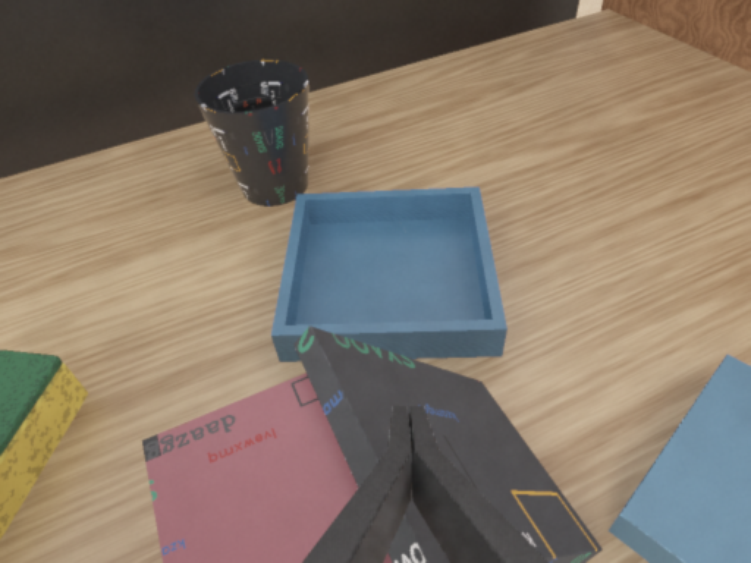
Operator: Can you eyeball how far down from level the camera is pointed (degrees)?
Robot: 46°
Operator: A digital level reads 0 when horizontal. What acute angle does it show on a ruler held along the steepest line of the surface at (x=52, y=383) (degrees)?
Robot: 88°
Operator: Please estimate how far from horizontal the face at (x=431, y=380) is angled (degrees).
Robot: 49°
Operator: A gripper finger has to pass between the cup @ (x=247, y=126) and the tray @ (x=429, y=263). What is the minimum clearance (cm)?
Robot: 2.3 centimeters
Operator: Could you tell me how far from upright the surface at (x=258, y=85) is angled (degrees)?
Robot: 8°
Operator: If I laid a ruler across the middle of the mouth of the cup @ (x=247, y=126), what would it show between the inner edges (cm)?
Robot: 7.8 centimeters
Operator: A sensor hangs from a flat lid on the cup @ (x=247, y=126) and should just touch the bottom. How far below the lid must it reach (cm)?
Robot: 8.8 centimeters
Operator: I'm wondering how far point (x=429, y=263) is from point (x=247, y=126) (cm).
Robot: 15.8 centimeters
